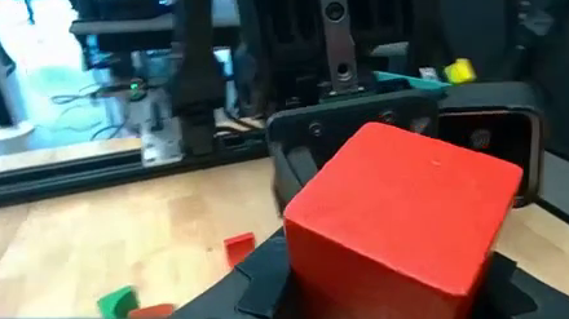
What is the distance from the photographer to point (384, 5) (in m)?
0.147

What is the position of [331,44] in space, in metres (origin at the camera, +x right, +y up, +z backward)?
(0.017, 0.040, -0.147)

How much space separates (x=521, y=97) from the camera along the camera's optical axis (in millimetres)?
167

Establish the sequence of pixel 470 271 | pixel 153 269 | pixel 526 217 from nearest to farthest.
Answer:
pixel 470 271 → pixel 153 269 → pixel 526 217

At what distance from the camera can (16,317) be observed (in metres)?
0.386

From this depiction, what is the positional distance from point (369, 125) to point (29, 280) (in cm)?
45.6

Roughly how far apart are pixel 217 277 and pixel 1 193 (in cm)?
33.5

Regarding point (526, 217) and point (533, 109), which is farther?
point (526, 217)

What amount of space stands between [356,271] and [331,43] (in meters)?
0.100

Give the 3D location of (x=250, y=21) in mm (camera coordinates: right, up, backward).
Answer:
(-11, 47, -144)

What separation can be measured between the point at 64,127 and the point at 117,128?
430mm

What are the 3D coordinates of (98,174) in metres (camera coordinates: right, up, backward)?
(-0.252, -0.022, -0.593)

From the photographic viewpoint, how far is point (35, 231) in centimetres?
50.9

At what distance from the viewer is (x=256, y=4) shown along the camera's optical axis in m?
0.143

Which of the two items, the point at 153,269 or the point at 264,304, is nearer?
the point at 264,304

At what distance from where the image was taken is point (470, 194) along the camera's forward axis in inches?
2.69

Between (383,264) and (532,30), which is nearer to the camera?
(383,264)

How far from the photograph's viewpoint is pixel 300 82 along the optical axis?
161mm

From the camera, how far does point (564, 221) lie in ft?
1.510

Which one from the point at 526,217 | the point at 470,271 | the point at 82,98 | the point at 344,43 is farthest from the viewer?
the point at 82,98

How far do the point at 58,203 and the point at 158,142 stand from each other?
6.29 inches

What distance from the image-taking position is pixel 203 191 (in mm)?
573

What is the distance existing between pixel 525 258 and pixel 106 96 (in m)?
3.745
